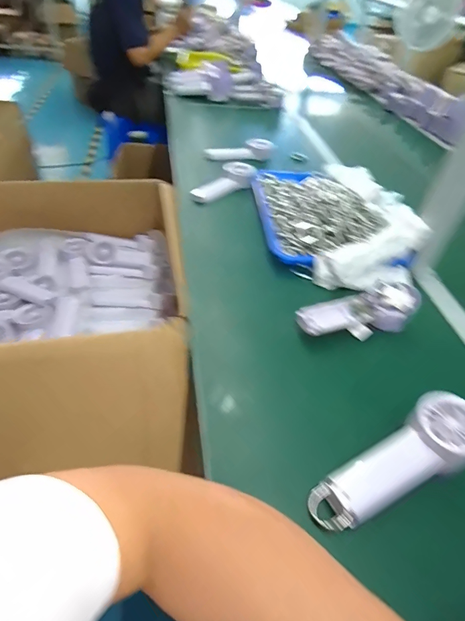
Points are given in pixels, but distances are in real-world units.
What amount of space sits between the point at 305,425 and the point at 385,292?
0.231 meters

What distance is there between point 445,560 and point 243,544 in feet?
0.913

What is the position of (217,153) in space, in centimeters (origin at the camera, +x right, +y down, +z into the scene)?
(-3.9, -40.3, 96.5)

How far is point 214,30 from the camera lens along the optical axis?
2203 mm

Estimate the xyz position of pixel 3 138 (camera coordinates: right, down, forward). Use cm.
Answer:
(-93.6, -70.3, 153.9)

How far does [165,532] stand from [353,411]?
0.367m

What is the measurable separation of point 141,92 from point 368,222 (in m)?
1.668

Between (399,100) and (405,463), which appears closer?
(405,463)

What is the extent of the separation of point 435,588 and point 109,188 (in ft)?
3.051

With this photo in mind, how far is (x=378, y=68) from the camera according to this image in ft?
5.467

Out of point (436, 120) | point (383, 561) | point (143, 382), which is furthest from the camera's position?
point (436, 120)

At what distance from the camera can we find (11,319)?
0.715 metres

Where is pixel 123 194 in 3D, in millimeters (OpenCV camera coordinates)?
(-270, -288, 933)

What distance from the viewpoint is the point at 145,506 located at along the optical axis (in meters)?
0.270

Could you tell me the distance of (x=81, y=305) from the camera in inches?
29.80

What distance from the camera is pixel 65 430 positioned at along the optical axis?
1.666 ft

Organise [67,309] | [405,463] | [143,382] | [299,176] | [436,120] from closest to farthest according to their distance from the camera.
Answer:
[405,463], [143,382], [67,309], [299,176], [436,120]

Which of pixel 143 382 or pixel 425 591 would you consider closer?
pixel 425 591

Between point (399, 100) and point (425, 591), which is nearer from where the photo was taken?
point (425, 591)

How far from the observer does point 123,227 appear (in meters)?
1.024

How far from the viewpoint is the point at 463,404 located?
0.395 meters

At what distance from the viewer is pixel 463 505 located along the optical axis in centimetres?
42.9

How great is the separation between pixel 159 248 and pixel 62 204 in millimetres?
249
